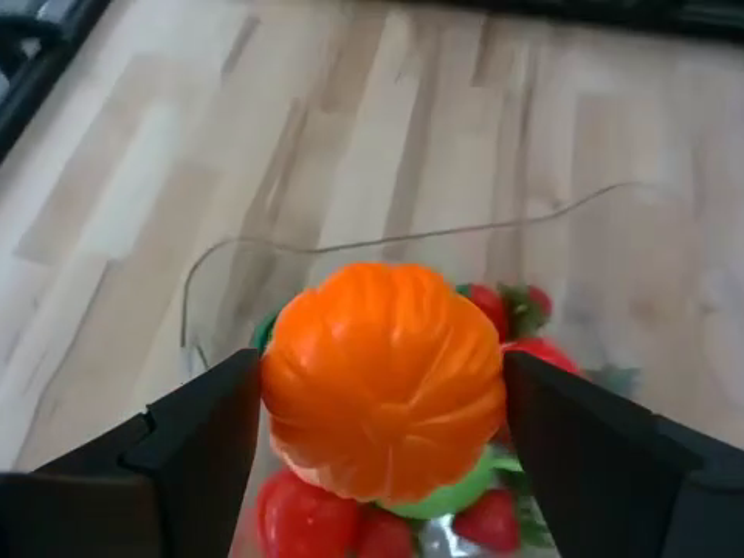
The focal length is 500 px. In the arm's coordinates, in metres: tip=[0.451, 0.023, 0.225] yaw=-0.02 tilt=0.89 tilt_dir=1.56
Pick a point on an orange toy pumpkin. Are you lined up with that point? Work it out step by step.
Orange toy pumpkin: pixel (382, 399)
Where the gripper would land if it went straight down: (382, 371)
Offset right in the image ≈ -0.001 m
Offset up in the image ≈ -0.009 m
Image right, in the arm's axes = (cos(yaw), sin(yaw)) = (cos(-0.02), sin(-0.02)) = (1.000, -0.020)
Image up, in the arm's axes = (-sin(yaw), cos(yaw)) = (0.020, 1.000)
Move = offset right * image right + offset up * image up = -0.001 * (1.000, -0.020) + (-0.009) * (0.020, 1.000) = (-0.001, -0.009) m
Goal = tip + move = (0.451, 0.023) + (-0.001, -0.009) = (0.450, 0.014) m
Distance to move = sqrt((-0.001)^2 + (-0.009)^2) = 0.009 m
Lined up (within 0.02 m)? 0.009 < 0.02, so yes
